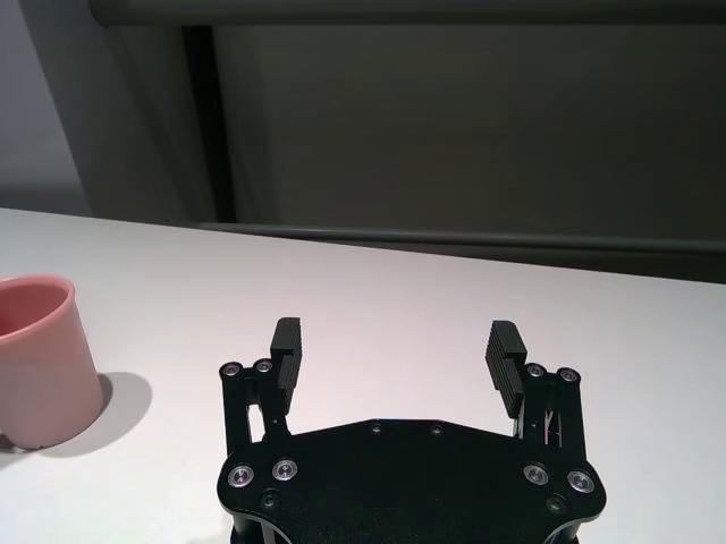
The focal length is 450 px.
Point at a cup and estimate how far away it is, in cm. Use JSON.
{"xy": [34, 363], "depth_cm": 23.0}
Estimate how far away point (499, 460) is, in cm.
10.6
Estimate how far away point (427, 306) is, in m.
0.380
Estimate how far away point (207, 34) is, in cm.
85.1
